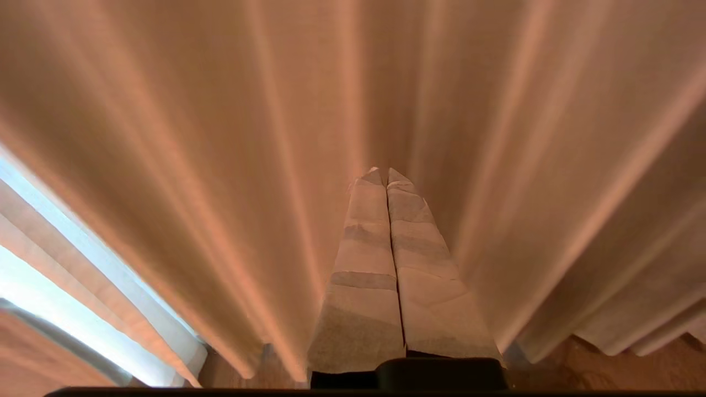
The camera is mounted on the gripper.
How far from the camera would you say the surface at (156, 344) is (millimetres)? Reply in plain English.

From the viewpoint of this photo, the surface at (156, 344) is 875 millimetres away.

Camera-to-surface at (145, 345) range (millimetres)? Reply in plain English.

The surface at (145, 345) has a depth from the camera of 859 millimetres.

what depth is the surface at (150, 361) at
Answer in millimetres. Reply in plain English.

The surface at (150, 361) has a depth from the camera of 920 millimetres.

